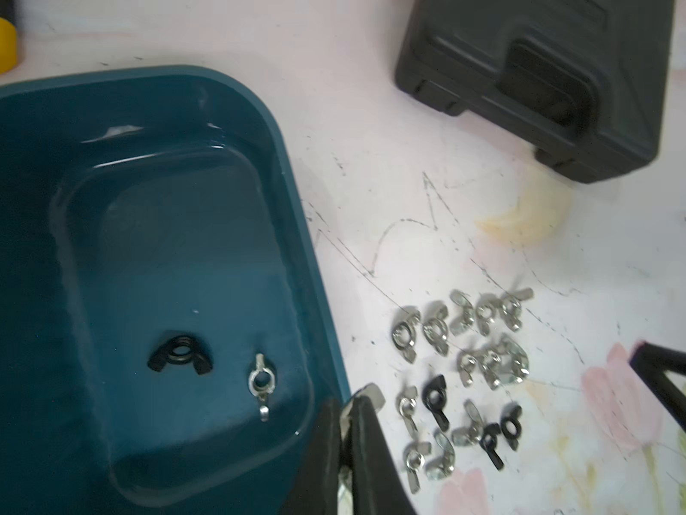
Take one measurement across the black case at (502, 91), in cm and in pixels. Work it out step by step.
Real span ≈ 22.6 cm
Edge pixels: (404, 91), (664, 91)
Apparent span = 664 - 404 = 260 px
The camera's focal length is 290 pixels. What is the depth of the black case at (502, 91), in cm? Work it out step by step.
Distance = focal length × real span / apparent span = 290 × 22.6 / 260 = 25.2 cm
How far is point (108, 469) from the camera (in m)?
0.182
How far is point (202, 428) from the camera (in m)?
0.199
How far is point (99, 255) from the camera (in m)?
0.196
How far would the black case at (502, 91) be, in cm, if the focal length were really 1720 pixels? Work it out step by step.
Distance = focal length × real span / apparent span = 1720 × 22.6 / 260 = 149.5 cm
